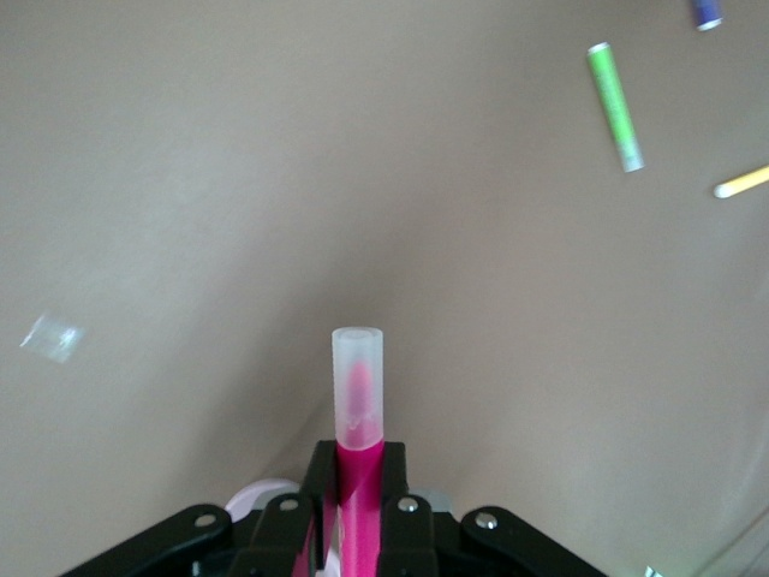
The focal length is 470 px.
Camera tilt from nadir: 19 deg
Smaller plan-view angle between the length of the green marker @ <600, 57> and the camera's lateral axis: 70 deg
